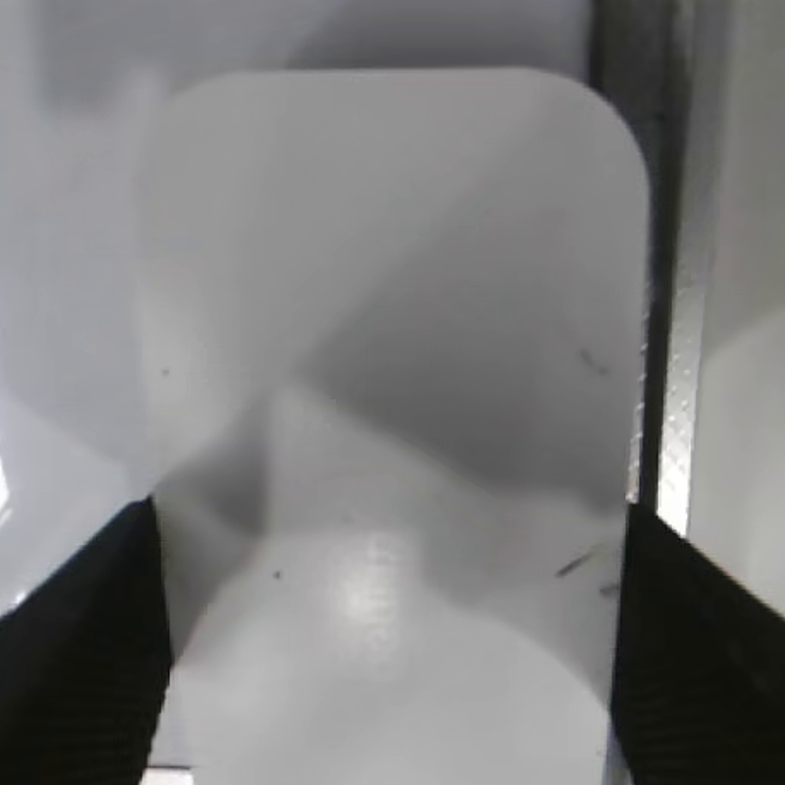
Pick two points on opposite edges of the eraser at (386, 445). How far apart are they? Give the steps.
Actual size ~ 6.0 cm
Endpoints: (161, 445), (629, 445)
Size in the image = 629 - 161 = 468 px
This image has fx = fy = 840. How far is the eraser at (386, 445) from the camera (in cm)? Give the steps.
Distance from the camera = focal length * actual size / size in the image = 840 * 6.0 / 468 = 10.8 cm
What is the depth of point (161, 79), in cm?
13.4
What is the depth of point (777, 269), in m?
0.138
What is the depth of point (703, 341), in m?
0.143
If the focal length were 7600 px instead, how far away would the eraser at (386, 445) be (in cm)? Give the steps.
Distance from the camera = focal length * actual size / size in the image = 7600 * 6.0 / 468 = 97.4 cm
